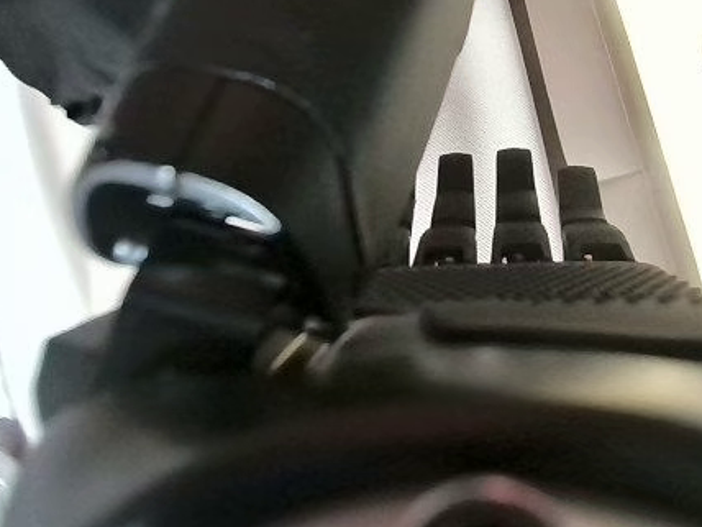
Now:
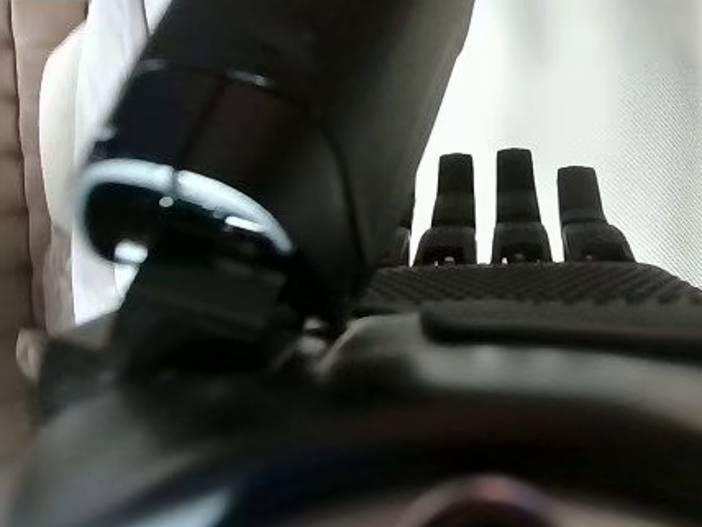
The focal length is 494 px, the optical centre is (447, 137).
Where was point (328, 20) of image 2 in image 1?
on the gripper
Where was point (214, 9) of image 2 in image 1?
on the gripper
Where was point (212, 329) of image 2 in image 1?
on the gripper
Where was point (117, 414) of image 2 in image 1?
on the gripper
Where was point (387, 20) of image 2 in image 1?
on the gripper
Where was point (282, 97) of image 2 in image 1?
on the gripper
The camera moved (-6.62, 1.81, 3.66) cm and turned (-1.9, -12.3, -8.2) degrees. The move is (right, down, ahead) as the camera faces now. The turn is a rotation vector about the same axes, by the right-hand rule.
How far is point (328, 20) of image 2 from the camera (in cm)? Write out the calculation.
Match in image 1: it moves with the camera, so can't triangulate
Depth ≈ 6.0 cm
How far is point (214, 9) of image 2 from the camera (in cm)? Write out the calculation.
Match in image 1: it moves with the camera, so can't triangulate
Depth ≈ 5.8 cm
